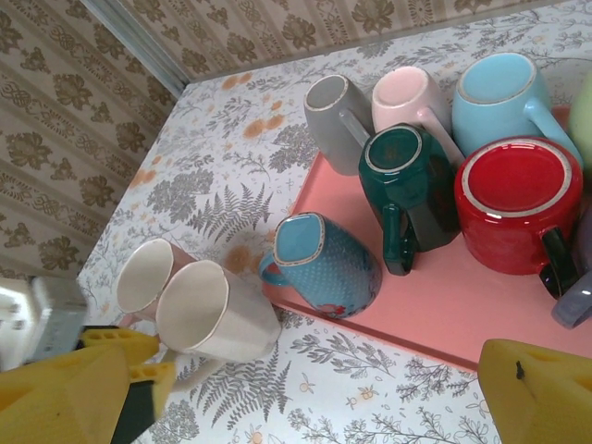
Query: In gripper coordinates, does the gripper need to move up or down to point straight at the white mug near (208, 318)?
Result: Down
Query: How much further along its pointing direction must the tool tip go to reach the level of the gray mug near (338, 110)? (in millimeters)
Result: 316 millimeters
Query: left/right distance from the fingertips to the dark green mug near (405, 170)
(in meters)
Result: 0.083 meters to the right
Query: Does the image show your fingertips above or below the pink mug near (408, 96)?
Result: Below
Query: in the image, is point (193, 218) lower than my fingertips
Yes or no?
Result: No
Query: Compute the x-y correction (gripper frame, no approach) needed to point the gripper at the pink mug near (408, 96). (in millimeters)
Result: 100 millimeters to the right, 37 millimeters up
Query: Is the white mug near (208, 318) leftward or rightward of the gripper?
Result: Left
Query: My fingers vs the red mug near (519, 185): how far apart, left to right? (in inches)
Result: 6.3 inches to the right
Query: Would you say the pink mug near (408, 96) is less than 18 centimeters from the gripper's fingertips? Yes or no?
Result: No
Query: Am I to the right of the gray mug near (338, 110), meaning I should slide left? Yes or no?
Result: No
